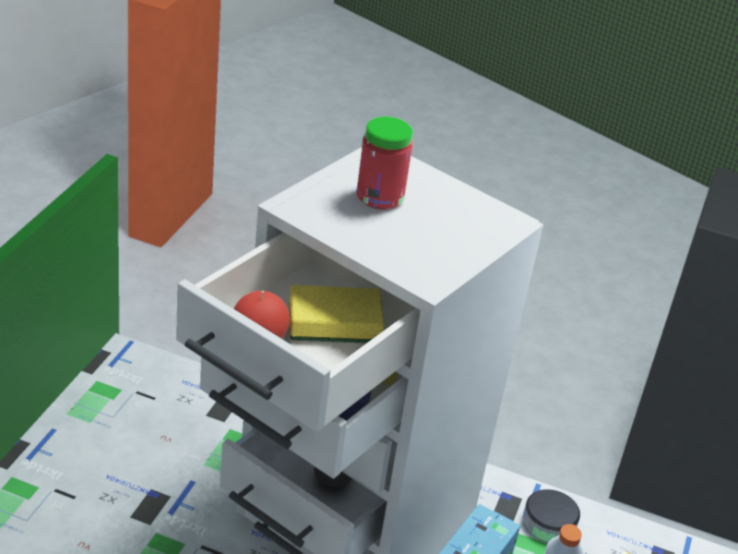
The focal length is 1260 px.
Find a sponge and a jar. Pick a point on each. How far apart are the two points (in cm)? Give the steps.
Sponge: at (335, 314), depth ≈ 152.2 cm
Jar: at (385, 162), depth ≈ 153.4 cm
Offset in the image plane ≈ 19.3 cm
Depth offset = 153.4 - 152.2 = 1.2 cm
Total distance = sqrt(offset in the image plane^2 + depth offset^2) = sqrt(19.3^2 + 1.2^2) = 19.3 cm
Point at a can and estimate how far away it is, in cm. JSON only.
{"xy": [549, 513], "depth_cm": 190.7}
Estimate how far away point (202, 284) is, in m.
1.477
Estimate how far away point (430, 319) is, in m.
1.452
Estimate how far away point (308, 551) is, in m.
1.792
